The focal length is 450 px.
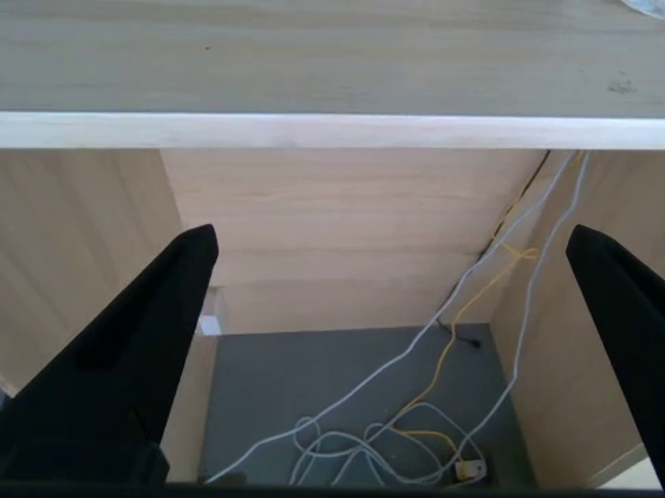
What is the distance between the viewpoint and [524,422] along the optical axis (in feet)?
3.461

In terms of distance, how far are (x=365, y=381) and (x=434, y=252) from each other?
37.5 centimetres

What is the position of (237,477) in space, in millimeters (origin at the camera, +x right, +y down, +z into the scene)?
(-209, 509, 1033)

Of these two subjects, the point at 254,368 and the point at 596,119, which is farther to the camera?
the point at 254,368

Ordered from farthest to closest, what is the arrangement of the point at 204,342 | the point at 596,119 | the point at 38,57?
the point at 204,342 → the point at 38,57 → the point at 596,119

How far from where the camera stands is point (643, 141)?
20.3 cm

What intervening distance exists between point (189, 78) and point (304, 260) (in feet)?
2.690

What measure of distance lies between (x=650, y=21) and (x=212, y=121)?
316mm

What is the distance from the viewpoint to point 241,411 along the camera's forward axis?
1.110 m

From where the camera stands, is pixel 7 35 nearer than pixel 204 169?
Yes

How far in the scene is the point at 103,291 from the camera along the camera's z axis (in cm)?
59.6

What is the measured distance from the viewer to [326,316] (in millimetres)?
1187

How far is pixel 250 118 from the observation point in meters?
0.192

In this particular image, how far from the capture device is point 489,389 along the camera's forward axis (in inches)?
44.47

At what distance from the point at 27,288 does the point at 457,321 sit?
1002mm

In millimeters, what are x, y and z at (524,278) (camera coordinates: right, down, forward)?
(439, 68, 1031)

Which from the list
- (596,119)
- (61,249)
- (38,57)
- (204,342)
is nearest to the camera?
(596,119)

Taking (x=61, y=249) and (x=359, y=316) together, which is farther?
(x=359, y=316)

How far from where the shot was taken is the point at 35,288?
0.463m

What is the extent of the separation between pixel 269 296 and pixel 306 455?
1.222ft

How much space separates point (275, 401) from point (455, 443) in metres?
0.437

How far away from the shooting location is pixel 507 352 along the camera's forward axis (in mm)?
1126

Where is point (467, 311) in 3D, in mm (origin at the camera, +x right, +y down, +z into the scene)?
(354, 165, 1187)
